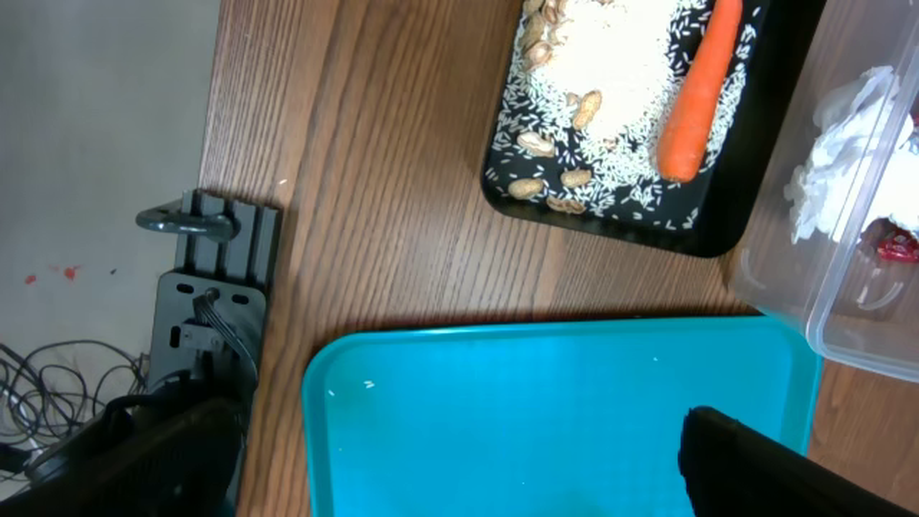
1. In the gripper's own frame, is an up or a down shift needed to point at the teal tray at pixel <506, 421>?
down
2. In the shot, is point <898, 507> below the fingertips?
yes
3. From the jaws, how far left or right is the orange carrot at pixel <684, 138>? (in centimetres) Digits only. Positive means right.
+14.9
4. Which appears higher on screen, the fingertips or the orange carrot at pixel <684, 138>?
the orange carrot at pixel <684, 138>
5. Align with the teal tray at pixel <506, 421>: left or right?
right
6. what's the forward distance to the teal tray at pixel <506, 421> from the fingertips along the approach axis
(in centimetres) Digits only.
21.1
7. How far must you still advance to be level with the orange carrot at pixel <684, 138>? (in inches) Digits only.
9.6
